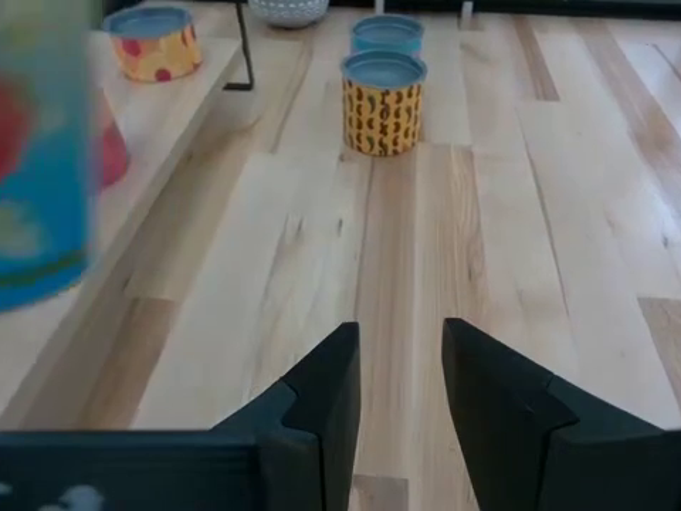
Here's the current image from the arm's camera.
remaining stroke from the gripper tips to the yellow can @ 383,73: 271 mm
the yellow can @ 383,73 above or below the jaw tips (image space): above
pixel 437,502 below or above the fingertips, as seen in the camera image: below
